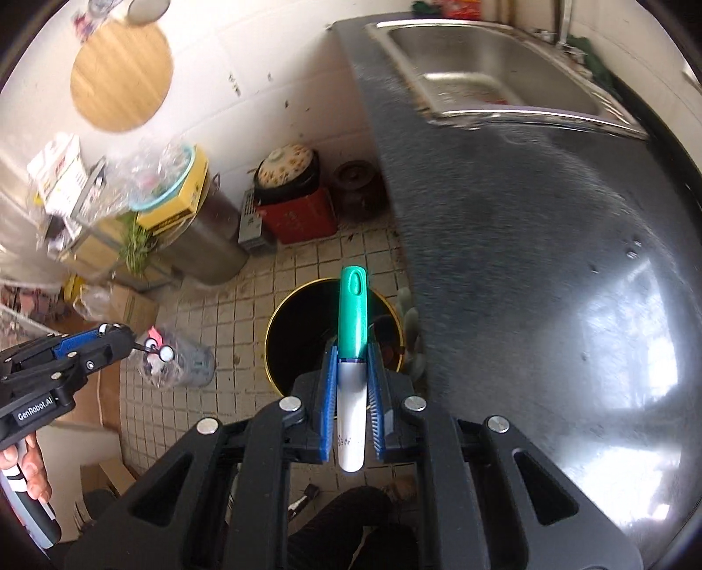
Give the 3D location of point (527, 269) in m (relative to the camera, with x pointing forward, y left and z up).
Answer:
(0.147, -0.113, 0.012)

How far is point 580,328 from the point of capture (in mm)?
125

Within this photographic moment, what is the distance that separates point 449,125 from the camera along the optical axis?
20.8 cm

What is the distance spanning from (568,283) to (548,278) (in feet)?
0.06

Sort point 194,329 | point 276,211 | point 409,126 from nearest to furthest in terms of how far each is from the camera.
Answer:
point 409,126
point 276,211
point 194,329

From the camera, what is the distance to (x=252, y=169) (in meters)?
1.02

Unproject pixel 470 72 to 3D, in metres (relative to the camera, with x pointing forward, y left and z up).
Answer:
(0.476, -0.306, 0.553)

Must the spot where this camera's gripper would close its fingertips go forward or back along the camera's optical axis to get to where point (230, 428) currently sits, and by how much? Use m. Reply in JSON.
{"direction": "back", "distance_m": 0.064}

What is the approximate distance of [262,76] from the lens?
0.64 m

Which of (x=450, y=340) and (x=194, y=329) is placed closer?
(x=450, y=340)

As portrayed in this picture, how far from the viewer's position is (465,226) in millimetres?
167

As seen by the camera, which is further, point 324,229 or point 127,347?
point 324,229

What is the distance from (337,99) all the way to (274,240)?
628 mm

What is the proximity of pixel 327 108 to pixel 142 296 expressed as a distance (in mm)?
1233

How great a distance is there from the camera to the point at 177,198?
2.274 ft

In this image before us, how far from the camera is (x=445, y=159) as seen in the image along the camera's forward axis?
0.19 m

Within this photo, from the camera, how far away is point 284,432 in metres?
0.07

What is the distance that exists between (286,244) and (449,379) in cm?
107.2

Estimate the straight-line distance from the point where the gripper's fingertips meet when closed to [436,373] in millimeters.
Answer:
48

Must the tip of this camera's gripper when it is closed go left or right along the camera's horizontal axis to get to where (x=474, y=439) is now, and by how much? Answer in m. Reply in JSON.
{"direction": "right", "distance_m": 0.035}

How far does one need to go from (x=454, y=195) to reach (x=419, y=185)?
0.03m

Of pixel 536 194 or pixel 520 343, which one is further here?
pixel 536 194

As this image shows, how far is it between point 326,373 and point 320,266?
97.5 centimetres

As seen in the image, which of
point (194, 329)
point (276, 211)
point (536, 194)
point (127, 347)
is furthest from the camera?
point (194, 329)

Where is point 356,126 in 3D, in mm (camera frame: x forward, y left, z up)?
(889, -19, 608)

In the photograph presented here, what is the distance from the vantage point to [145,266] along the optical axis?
2.699 ft

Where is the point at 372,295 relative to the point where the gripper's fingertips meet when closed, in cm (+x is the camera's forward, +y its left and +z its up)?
(31.3, -3.3, 2.3)
